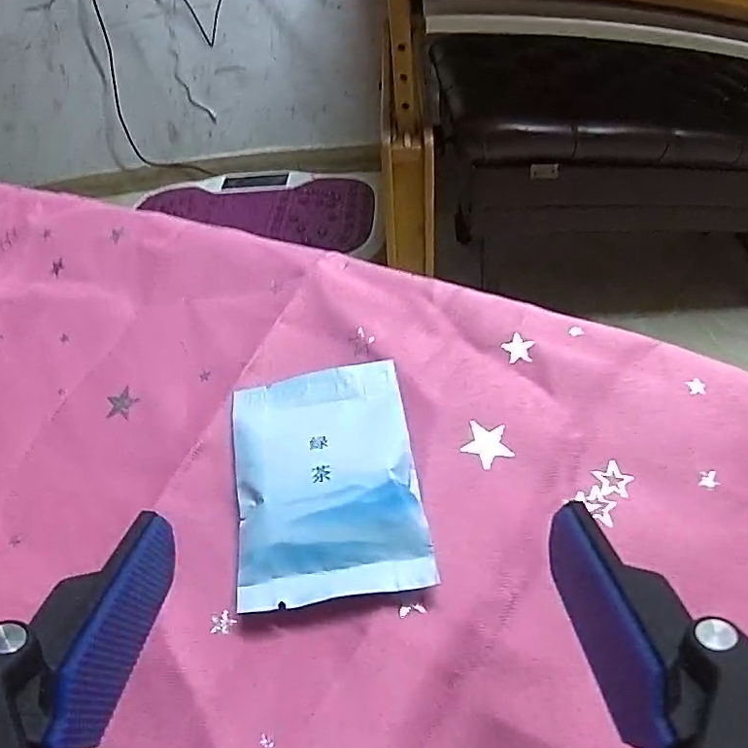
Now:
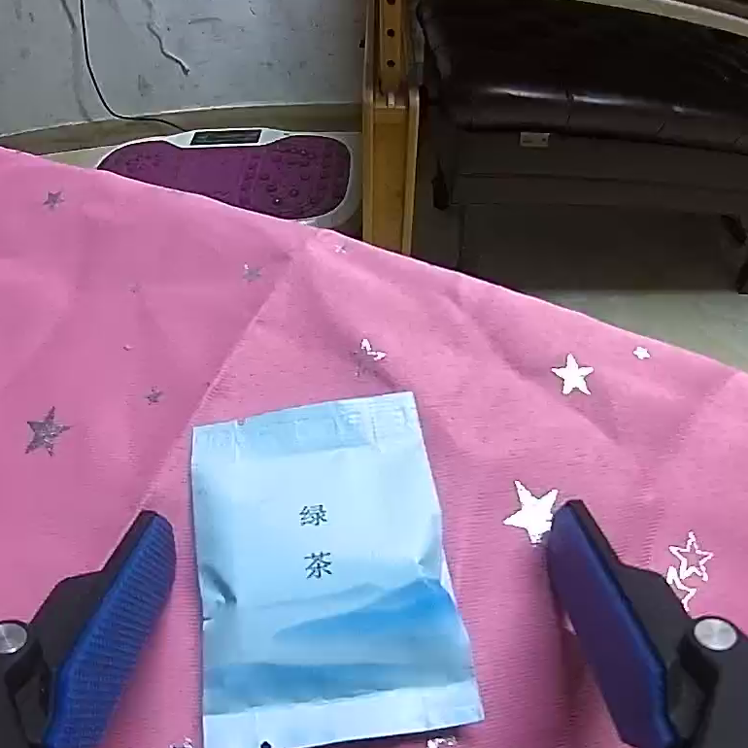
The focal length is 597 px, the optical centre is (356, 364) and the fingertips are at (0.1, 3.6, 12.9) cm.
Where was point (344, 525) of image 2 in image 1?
[339, 448]
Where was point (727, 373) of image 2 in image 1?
[654, 345]
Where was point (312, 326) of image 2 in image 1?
[321, 321]
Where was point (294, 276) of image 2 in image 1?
[309, 286]
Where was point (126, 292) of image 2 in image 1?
[180, 304]
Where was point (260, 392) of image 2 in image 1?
[283, 367]
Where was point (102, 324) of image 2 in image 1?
[162, 328]
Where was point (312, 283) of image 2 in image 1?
[321, 290]
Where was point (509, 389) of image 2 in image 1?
[468, 360]
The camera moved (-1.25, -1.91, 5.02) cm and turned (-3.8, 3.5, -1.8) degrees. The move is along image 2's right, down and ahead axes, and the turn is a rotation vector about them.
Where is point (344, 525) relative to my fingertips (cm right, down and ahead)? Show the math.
In image 1: (339, 448)
Lens distortion: small
Corrected for the turn = (339, 448) rotated by (3.8, -3.5, 1.8) degrees = (301, 407)
Parallax in y = 407 − 525 = -118 px
Pixels from centre = 407 − 364 = 43 px
Depth = (focal length × move down − pixels from centre × move ahead) / parallax = (597 × (-1.91) − 43 × 5.02) / (-118) = (-1140.27 − 215.86) / (-118) = -1356.13 / (-118) = 11.5 cm
Right of the camera = (x − centre x) × depth / focal length = (344 − 356) × 11.5 / 597 = -0.2 cm
Down from the camera = (y − centre y) × depth / focal length = (525 − 364) × 11.5 / 597 = 3.1 cm
From the fingertips = (right, down, depth) − fingertips = (-0.2, 3.1, 11.5) − (0.1, 3.6, 12.9) = (-0.3, -0.5, -1.4) cm
Between the fingers? yes
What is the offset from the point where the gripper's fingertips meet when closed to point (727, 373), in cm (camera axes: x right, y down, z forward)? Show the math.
In image 1: (654, 345)
Lens distortion: too large to triangulate
Estimated depth ≈ 14.0 cm
Right of the camera ≈ 10.1 cm
Down from the camera ≈ 0.2 cm
From the fingertips = (right, down, depth) − fingertips = (10.1, 0.2, 14.0) − (0.1, 3.6, 12.9) = (10.0, -3.4, 1.1) cm
Between the fingers? no
